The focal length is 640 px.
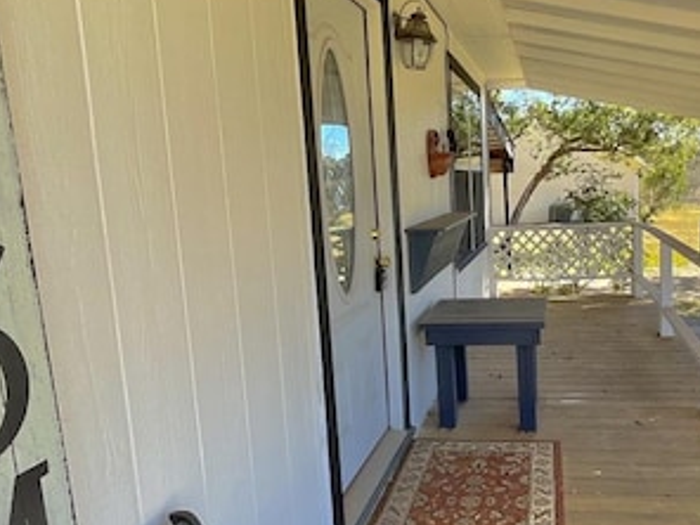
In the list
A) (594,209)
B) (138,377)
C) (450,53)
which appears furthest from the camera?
(594,209)

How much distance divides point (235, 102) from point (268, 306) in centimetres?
56

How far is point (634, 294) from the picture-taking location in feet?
22.5

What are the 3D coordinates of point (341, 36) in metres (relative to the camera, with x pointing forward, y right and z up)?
(2.65, 0.00, 0.92)

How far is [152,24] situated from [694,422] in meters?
3.36

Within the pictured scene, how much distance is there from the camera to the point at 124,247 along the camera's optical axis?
4.18 ft

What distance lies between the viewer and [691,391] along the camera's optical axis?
383 cm

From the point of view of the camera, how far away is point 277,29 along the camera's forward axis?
1933 millimetres

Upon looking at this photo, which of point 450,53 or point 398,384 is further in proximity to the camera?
point 450,53

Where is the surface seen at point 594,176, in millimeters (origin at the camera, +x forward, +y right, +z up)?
(11457, 4692, 1639)

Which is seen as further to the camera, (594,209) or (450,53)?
(594,209)

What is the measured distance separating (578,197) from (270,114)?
360 inches

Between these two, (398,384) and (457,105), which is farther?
(457,105)

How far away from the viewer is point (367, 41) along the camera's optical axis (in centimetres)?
292

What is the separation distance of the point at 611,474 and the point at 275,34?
2.41 metres

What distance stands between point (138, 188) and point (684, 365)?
427 centimetres

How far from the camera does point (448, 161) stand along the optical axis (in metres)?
4.26

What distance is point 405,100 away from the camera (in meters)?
3.53

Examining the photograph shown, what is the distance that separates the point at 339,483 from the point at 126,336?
4.44 ft

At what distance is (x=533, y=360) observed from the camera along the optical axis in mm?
3377

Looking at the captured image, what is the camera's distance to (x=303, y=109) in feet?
6.88

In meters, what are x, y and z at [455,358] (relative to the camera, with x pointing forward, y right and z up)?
(3.72, 0.65, -0.57)

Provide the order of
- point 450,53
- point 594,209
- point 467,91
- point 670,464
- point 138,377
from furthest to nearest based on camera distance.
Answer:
point 594,209 > point 467,91 > point 450,53 > point 670,464 > point 138,377
